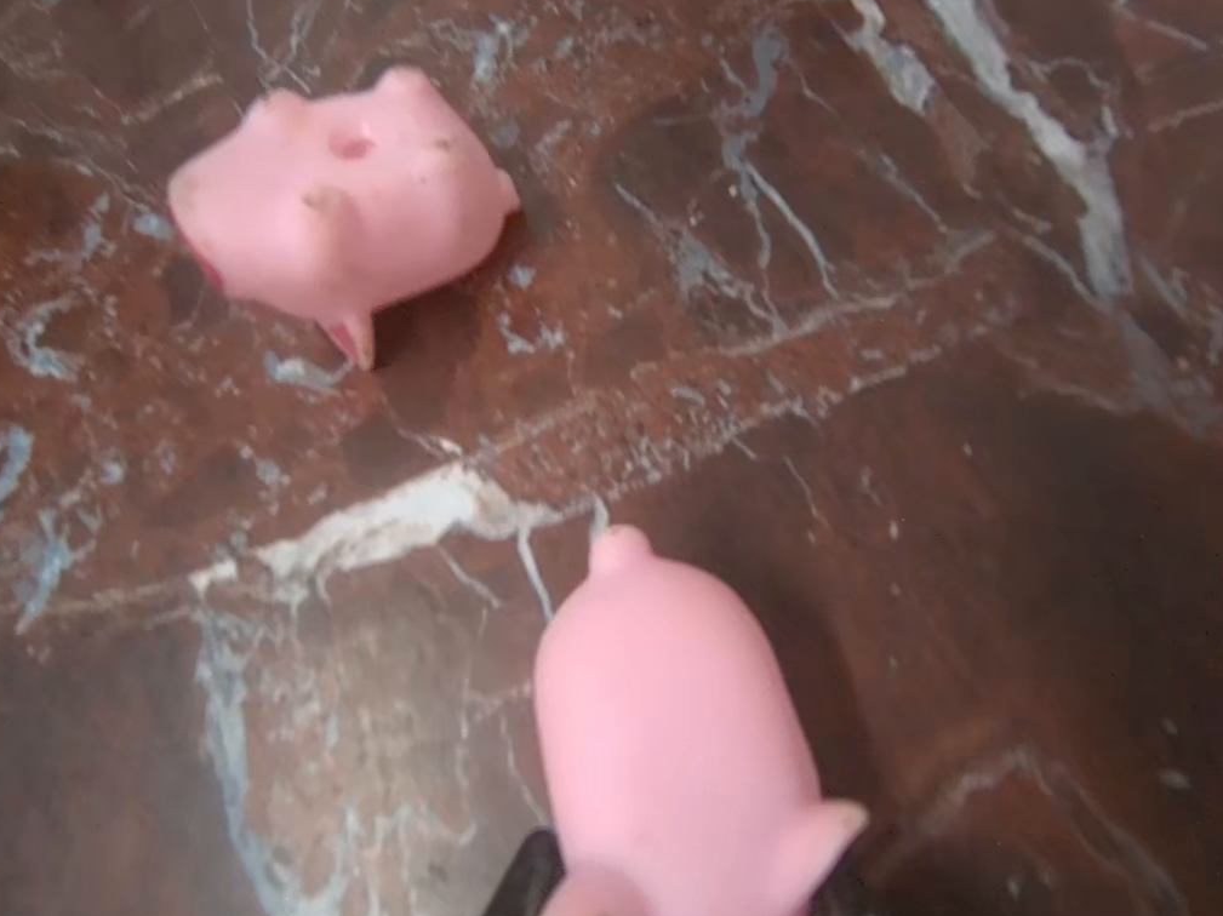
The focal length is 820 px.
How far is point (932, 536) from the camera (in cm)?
11.6
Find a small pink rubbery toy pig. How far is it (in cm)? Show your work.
Location: (706, 839)
Edge pixels: (548, 796), (823, 798)
Span in pixels = √((823 - 548)² + (798 - 796)²) = 275 px
Real span ≈ 2.9 cm
Depth = focal length · real span / span in pixels = 820 · 2.9 / 275 = 8.6 cm
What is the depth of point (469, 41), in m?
0.163
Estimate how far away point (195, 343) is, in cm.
14.1
